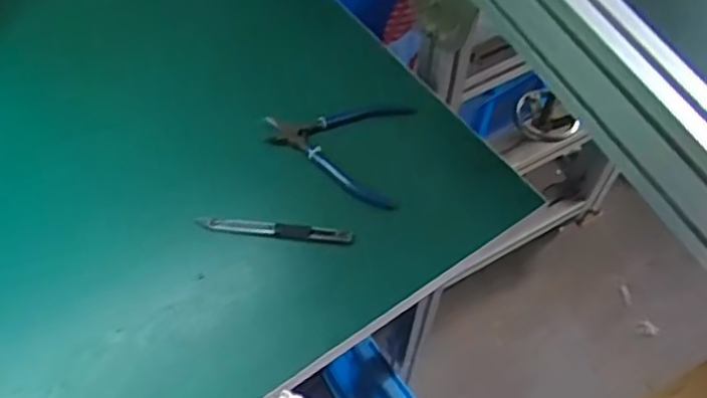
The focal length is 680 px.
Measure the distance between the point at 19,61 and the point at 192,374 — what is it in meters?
0.406

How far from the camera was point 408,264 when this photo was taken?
2.049 feet

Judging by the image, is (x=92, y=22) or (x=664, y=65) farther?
(x=92, y=22)

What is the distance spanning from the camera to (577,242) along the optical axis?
4.805 ft

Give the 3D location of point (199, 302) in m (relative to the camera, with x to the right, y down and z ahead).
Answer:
(-0.128, 0.086, 0.567)

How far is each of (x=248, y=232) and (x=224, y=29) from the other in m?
0.289

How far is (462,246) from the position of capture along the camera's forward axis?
2.121ft

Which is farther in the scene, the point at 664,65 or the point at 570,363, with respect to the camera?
the point at 570,363

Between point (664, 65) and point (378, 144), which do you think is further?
point (378, 144)

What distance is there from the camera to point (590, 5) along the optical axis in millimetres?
515

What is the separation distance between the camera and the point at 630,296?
4.773 feet

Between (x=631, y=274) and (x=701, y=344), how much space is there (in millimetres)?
186

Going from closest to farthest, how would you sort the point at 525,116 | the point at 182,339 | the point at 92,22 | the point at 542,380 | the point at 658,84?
the point at 658,84 → the point at 182,339 → the point at 92,22 → the point at 525,116 → the point at 542,380

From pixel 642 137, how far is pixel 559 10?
11.7 cm

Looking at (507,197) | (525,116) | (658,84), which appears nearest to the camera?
(658,84)

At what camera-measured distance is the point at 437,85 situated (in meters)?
0.769

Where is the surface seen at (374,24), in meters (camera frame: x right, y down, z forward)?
(0.041, -0.351, 1.374)

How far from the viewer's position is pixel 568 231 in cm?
145.4

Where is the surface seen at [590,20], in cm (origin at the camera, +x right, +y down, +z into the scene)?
(17.7, -13.3, 51.0)

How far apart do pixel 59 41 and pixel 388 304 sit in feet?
1.498

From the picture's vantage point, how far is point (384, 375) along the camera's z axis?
3.211ft

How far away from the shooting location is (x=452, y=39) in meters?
0.697

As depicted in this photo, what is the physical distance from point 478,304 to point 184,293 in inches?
34.02
